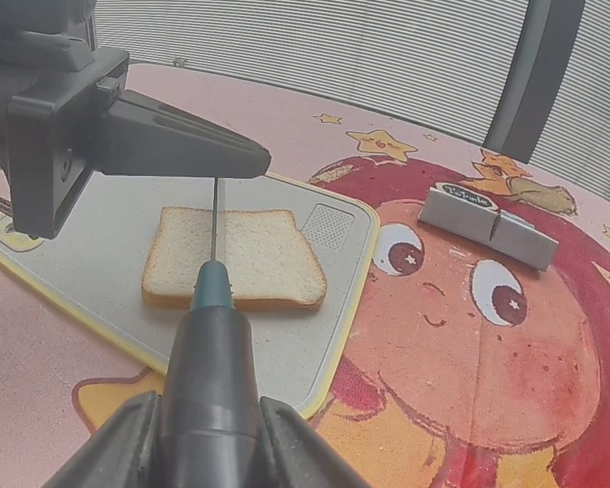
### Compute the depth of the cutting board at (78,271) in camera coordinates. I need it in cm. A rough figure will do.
18 cm.

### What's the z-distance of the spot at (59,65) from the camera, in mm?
96 mm.

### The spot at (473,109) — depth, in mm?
830 mm.

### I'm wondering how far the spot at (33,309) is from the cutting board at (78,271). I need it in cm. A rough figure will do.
4 cm.

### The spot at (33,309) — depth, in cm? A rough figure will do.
16 cm.

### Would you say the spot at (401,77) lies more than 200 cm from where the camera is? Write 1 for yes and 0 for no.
0

